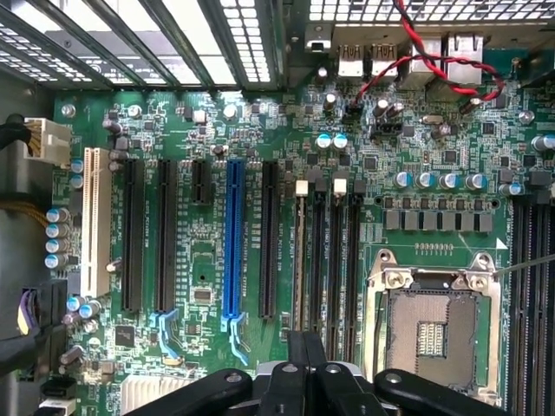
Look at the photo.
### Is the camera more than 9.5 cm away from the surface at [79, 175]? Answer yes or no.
yes

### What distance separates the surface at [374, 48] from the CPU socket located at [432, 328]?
16.2 cm

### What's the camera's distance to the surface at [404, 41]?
17.6 cm

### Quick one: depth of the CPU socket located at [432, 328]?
19.8 cm

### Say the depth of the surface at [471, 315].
19.6 cm

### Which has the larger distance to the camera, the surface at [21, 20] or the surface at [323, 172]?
the surface at [323, 172]

